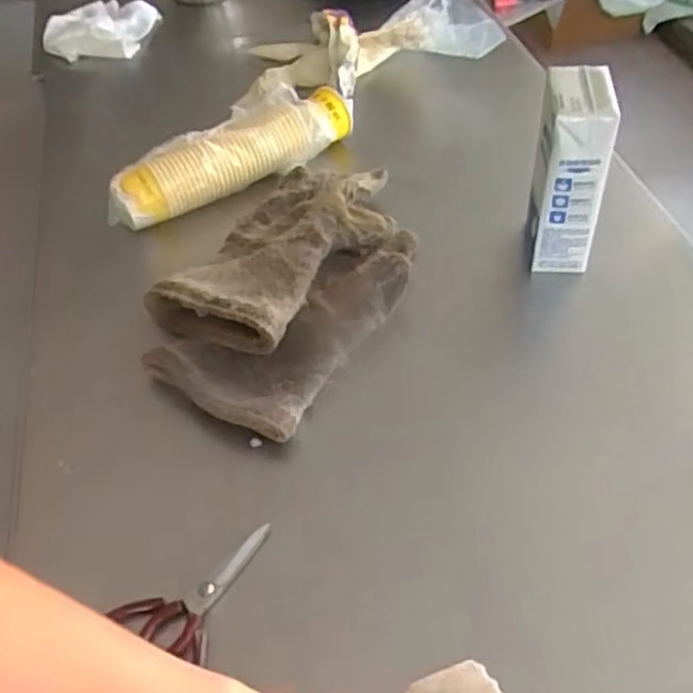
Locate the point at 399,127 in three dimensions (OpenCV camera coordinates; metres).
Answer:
(0.085, -0.351, 1.165)

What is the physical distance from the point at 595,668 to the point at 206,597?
328 mm

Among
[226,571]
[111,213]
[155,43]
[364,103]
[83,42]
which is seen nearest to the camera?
[226,571]

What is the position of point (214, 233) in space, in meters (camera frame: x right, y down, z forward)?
(-0.163, -0.140, 0.895)

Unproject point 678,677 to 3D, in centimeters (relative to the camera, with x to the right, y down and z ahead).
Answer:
(27.2, 27.1, 59.4)

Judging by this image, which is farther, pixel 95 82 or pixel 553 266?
pixel 95 82

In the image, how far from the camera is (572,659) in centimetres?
61.0

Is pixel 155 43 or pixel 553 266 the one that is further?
pixel 155 43

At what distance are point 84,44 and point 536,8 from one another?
1686mm

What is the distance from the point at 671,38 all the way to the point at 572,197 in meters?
2.13

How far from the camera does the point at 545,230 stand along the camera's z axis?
767mm

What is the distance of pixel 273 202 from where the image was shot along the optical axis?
89.4cm

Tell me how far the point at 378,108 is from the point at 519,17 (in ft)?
5.00

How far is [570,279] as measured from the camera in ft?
2.75

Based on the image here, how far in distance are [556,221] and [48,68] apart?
3.149 feet

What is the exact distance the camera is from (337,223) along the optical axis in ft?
2.58

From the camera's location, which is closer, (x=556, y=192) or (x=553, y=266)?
(x=556, y=192)

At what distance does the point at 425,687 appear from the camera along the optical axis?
53.1 cm

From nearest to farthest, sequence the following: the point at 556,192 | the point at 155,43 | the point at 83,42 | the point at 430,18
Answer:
the point at 556,192 < the point at 430,18 < the point at 83,42 < the point at 155,43

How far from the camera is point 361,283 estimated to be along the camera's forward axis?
77.4 centimetres

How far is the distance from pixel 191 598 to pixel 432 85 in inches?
33.35

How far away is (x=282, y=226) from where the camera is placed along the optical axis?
2.715 feet

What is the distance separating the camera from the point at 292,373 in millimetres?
718
